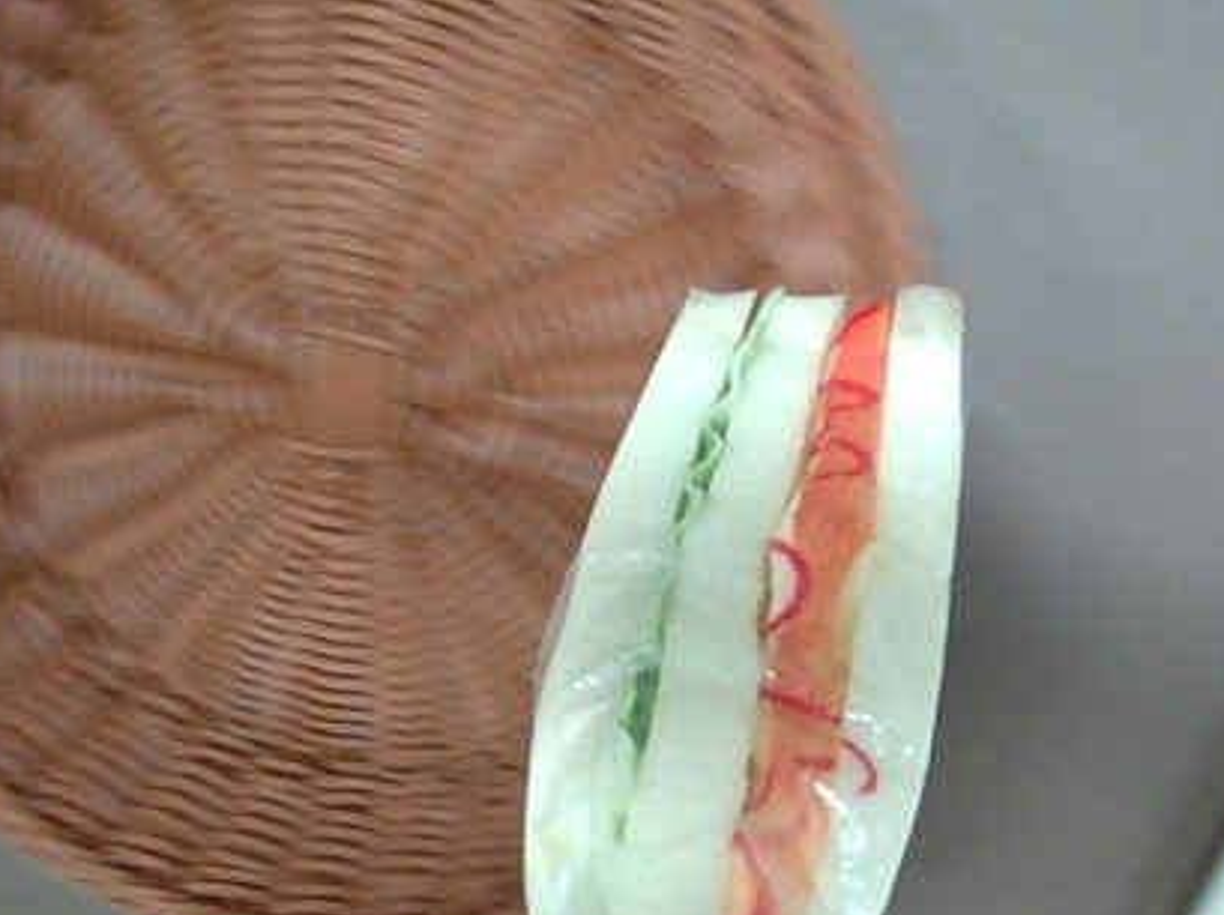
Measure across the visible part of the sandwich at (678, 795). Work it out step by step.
True size ≈ 4.6 cm
Edges: (530, 771), (907, 834)
Size in the image = √((907 − 530)² + (834 − 771)²) = 382 px
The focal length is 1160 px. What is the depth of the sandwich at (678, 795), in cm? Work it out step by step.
Distance from the camera = focal length × true size ÷ size in the image = 1160 × 4.6 ÷ 382 = 14.0 cm
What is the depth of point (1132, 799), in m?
0.33
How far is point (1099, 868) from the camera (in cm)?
33.1
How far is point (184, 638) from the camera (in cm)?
32.9
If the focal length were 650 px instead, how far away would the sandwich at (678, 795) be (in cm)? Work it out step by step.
Distance from the camera = focal length × true size ÷ size in the image = 650 × 4.6 ÷ 382 = 7.8 cm
